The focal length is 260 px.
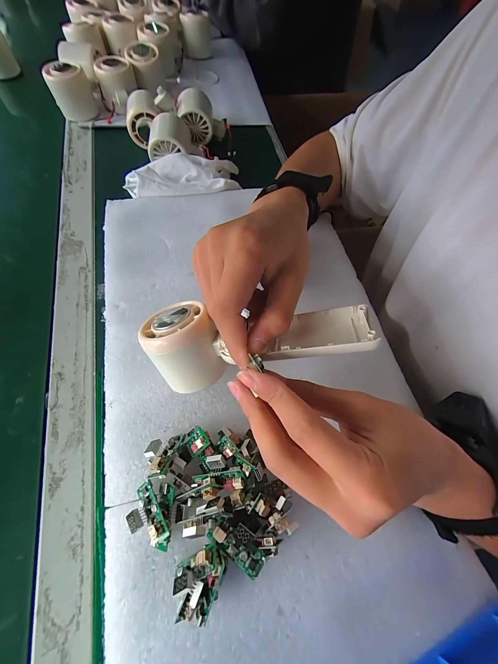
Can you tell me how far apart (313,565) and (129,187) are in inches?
18.23

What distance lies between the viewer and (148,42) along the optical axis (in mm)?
430

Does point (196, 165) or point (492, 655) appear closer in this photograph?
point (492, 655)

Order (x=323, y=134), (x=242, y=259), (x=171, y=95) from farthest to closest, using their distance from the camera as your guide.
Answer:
(x=171, y=95), (x=323, y=134), (x=242, y=259)

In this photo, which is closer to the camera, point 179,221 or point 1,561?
point 1,561

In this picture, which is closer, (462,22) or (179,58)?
(462,22)

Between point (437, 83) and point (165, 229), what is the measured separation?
280mm

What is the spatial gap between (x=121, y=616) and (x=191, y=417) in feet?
0.41

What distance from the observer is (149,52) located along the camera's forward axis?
42.5 cm

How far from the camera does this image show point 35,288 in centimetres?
29.2

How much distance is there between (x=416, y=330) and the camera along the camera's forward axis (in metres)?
0.27

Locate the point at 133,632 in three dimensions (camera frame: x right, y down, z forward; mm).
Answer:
(-72, 187, 161)

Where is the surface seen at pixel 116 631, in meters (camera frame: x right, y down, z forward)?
(-0.083, 0.186, 0.161)

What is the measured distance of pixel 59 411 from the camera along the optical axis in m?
0.24

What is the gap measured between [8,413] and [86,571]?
152mm

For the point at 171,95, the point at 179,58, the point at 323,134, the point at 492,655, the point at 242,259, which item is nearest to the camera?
the point at 242,259

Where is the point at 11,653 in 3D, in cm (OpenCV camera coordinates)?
(-16.5, 22.3, 17.9)

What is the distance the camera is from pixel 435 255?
8.90 inches

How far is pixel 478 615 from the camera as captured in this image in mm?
186

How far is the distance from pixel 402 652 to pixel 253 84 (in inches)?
32.69

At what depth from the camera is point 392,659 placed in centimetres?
17.1

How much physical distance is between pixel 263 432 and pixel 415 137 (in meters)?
0.28

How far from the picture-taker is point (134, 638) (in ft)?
0.53
